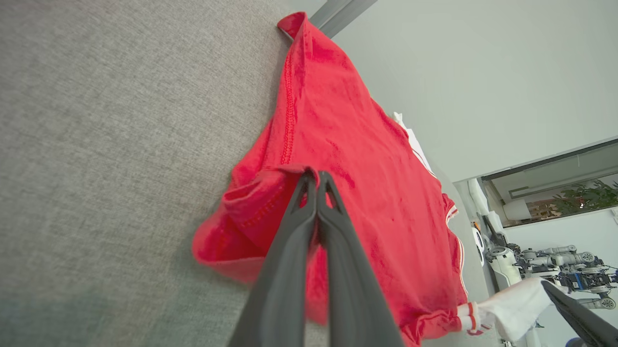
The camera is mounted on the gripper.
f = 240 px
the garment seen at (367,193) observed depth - 239 millimetres
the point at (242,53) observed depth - 188 millimetres
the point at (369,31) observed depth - 605 millimetres
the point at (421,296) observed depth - 253 millimetres
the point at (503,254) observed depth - 2197 millimetres
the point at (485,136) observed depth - 883 millimetres
